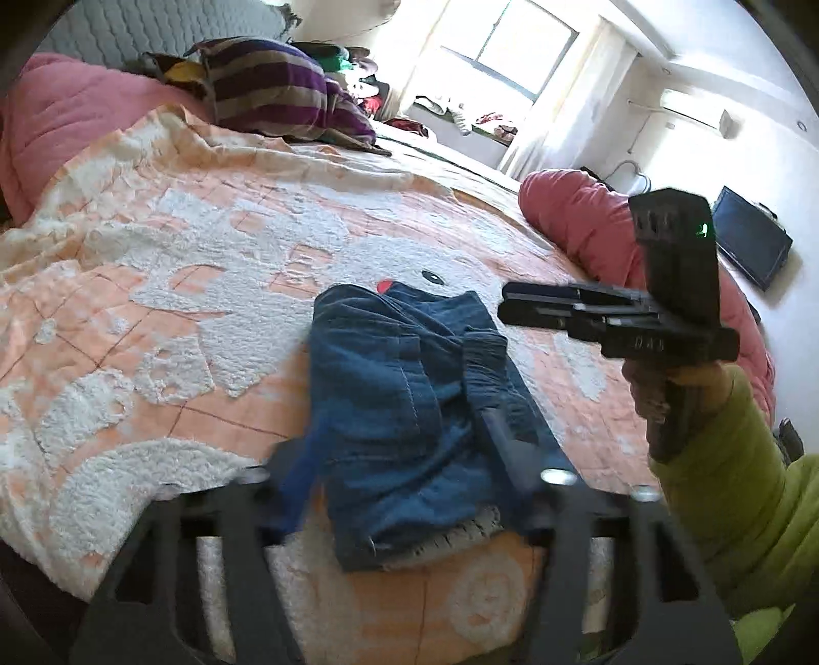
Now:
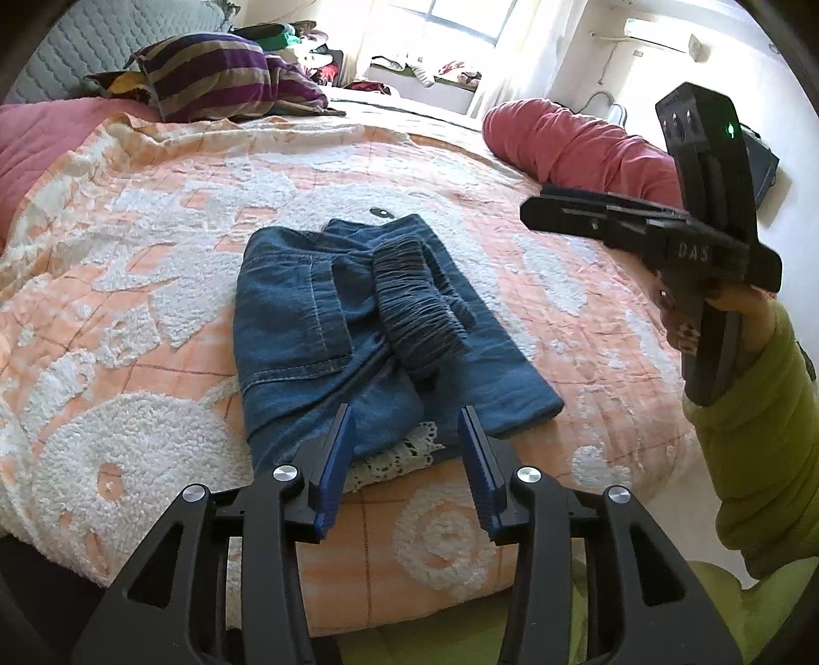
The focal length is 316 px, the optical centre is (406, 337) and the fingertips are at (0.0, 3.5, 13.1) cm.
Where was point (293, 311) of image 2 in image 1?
[383, 388]
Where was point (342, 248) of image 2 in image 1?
[423, 324]
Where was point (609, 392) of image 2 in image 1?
[620, 476]
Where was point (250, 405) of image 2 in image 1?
[334, 481]
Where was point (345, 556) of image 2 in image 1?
[405, 617]
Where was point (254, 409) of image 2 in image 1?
[340, 487]
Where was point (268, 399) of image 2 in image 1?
[356, 478]
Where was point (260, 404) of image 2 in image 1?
[347, 482]
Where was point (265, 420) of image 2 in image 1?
[353, 500]
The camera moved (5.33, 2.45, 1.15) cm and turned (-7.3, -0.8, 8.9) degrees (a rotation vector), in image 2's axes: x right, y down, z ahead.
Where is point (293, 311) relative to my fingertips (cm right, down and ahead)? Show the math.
Match in image 1: (383, 388)
Lens distortion: small
With the camera's turn undone = (383, 388) rotated by (7.3, 0.8, -8.9) degrees = (393, 350)
Parallax in x = 393 − 293 = 100 px
Pixels from centre = 393 − 406 = -13 px
Depth = (focal length × move right − pixels from centre × move ahead) / parallax = (316 × 5.33 − (-13) × 1.15) / 100 = (1684.28 − (-14.95)) / 100 = 1699.23 / 100 = 17.0 cm
Right of the camera ≈ -6.4 cm
Down from the camera ≈ -1.5 cm
Offset = (right, down, depth) − fingertips = (-6.4, -1.5, 17.0) − (0.0, 3.5, 13.1) = (-6.4, -5.0, 3.9) cm
Would closing now pinch that exact spot? no
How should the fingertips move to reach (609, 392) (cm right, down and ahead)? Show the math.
Match in image 1: (620, 476)
Lens distortion: too large to triangulate
Depth ≈ 24.9 cm
Right of the camera ≈ 19.1 cm
Down from the camera ≈ 5.1 cm
Offset = (right, down, depth) − fingertips = (19.1, 5.1, 24.9) − (0.0, 3.5, 13.1) = (19.1, 1.6, 11.8) cm
Would closing now pinch that exact spot? no
